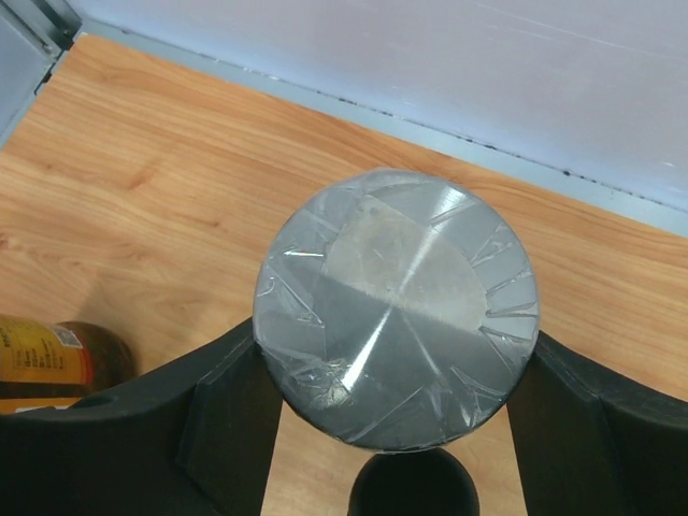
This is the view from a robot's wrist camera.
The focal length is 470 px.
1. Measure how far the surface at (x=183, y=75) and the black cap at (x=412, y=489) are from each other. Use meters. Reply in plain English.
The actual distance between the surface at (x=183, y=75) and the black cap at (x=412, y=489) is close to 0.298 meters.
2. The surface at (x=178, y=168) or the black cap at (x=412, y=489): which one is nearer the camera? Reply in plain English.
Comparing the surface at (x=178, y=168) and the black cap at (x=412, y=489), the smaller distance from the camera belongs to the black cap at (x=412, y=489).
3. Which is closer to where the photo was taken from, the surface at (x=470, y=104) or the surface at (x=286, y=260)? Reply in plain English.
Weighing the surface at (x=470, y=104) against the surface at (x=286, y=260) for camera distance, the nearer is the surface at (x=286, y=260).
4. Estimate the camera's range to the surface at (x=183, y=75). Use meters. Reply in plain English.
The range from the camera to the surface at (x=183, y=75) is 0.326 meters.
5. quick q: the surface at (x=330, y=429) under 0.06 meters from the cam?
No
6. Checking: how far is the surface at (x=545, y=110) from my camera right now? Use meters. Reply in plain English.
From the lens, the surface at (x=545, y=110) is about 0.247 meters away.
